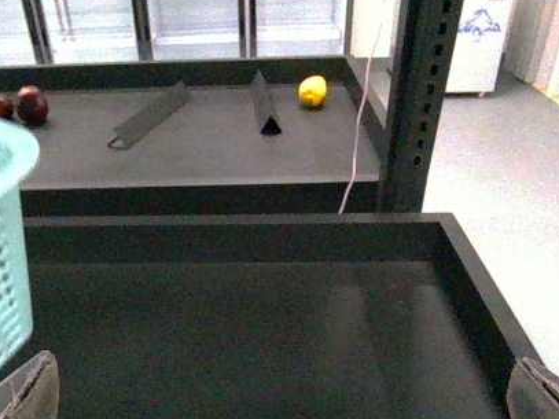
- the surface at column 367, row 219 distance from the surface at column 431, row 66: 22.6 centimetres
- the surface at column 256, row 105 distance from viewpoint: 138.3 centimetres
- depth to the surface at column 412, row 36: 73.0 centimetres
